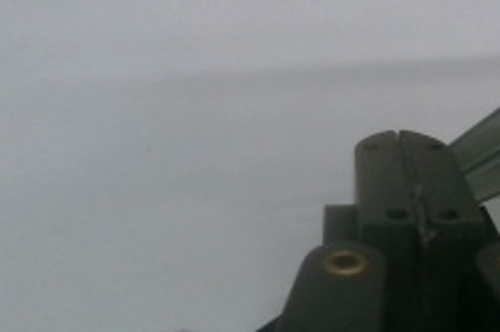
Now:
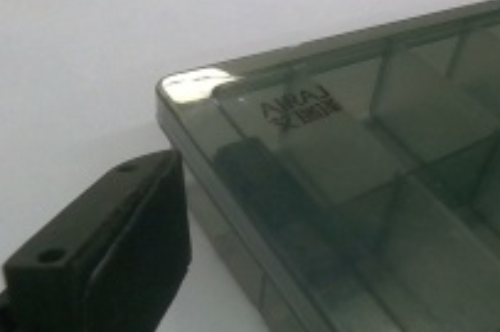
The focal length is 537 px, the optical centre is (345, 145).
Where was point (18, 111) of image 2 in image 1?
[205, 169]
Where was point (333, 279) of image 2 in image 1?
out of view
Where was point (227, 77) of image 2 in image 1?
hidden
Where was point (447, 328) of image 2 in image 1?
out of view
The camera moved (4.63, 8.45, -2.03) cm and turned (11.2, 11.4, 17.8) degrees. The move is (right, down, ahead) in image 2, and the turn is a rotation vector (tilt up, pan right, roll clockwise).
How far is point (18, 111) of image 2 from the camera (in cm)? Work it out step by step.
In image 1: (205, 169)
Lens distortion: small
Corrected for the turn = (205, 169) rotated by (-11.2, -11.4, -17.8) degrees = (110, 346)
Disparity in y = 346 − 111 = 235 px
Pixels from centre = 346 − 145 = 201 px
Depth = (focal length × move down − pixels from centre × move ahead) ÷ disparity = (537 × 8.45 − 201 × (-2.03)) ÷ 235 = (4537.65 − (-408.03)) ÷ 235 = 4945.68 ÷ 235 = 21.0 cm
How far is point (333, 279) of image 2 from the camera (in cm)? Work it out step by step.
In image 1: out of view, so can't triangulate
Estimated depth ≈ 12.9 cm
